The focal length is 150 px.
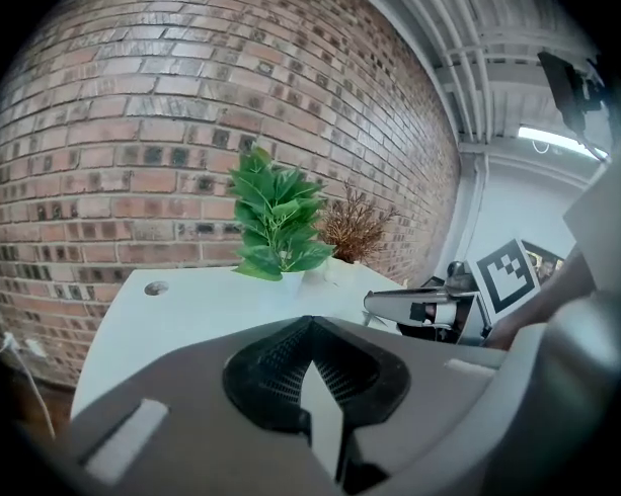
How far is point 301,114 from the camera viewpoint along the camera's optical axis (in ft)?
1.211

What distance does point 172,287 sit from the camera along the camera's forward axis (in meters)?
0.267

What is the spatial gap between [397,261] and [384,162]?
2.539 ft

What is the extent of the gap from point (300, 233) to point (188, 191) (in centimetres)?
29.3

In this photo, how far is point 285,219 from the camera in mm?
256

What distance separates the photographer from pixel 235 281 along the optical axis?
14.13 inches

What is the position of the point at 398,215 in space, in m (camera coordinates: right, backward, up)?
(0.558, -0.878, 0.207)

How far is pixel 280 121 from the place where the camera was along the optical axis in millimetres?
349

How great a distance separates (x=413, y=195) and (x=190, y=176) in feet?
4.016

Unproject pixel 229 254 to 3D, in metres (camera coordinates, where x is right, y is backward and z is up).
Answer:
(-0.233, -0.409, -0.020)

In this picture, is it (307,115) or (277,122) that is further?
(307,115)

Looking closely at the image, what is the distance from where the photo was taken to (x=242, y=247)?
16.67 inches

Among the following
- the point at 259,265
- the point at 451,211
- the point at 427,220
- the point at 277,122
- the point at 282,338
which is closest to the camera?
the point at 282,338

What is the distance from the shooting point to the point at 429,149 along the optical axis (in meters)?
0.901

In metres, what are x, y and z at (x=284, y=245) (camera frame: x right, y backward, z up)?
(-0.049, -0.282, 0.005)

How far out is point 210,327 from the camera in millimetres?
220

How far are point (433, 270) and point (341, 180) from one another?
9.732ft

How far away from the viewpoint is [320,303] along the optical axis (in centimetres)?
35.4

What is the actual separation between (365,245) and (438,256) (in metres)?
2.867

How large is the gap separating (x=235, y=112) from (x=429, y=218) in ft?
5.602

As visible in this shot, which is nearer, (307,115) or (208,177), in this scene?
(208,177)

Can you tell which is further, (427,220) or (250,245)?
(427,220)

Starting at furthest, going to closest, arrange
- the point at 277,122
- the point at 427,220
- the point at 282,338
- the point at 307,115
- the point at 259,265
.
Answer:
the point at 427,220
the point at 307,115
the point at 277,122
the point at 259,265
the point at 282,338
